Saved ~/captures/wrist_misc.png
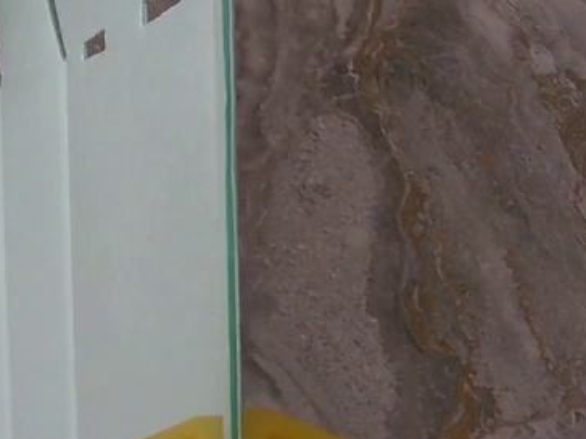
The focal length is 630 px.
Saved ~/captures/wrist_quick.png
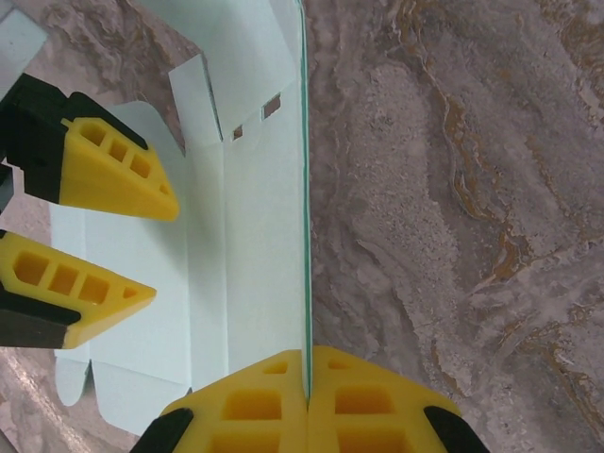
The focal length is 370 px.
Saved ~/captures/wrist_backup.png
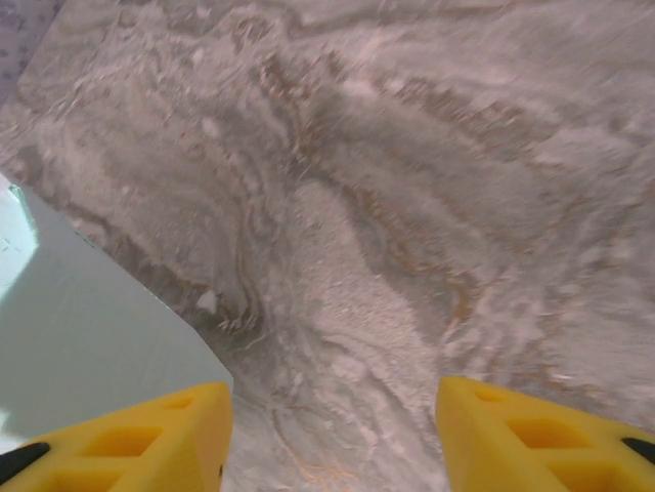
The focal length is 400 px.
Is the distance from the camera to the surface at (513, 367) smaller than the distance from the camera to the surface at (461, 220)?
yes
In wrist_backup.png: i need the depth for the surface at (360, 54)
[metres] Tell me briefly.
About 0.354 metres.
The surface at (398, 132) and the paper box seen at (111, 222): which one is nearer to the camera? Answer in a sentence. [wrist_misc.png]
That would be the paper box seen at (111, 222).
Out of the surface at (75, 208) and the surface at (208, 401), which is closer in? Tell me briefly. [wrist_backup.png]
The surface at (208, 401), I think.
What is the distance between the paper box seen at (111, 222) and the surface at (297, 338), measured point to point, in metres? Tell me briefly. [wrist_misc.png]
Around 0.156 metres.
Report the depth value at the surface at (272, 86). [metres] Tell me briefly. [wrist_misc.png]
About 0.325 metres.
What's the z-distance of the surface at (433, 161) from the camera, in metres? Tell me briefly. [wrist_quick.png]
Roughly 0.247 metres.
